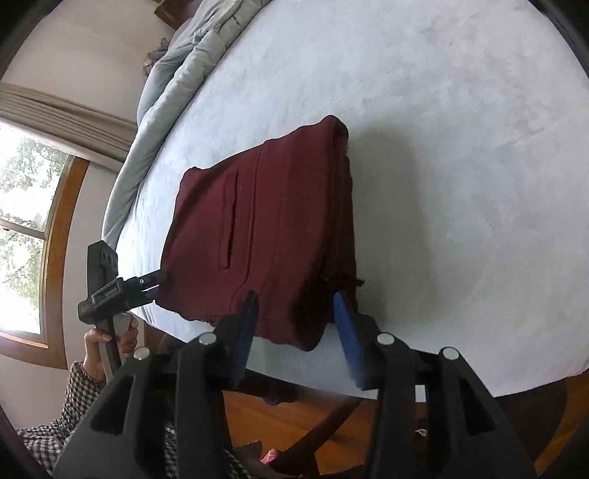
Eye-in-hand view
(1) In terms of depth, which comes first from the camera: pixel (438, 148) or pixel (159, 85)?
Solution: pixel (438, 148)
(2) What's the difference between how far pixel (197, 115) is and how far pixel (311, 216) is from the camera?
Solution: 41.4 cm
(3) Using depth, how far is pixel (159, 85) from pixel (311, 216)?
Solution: 123.2 cm
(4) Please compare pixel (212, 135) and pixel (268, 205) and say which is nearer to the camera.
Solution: pixel (268, 205)
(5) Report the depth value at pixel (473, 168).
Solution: 15.1 cm
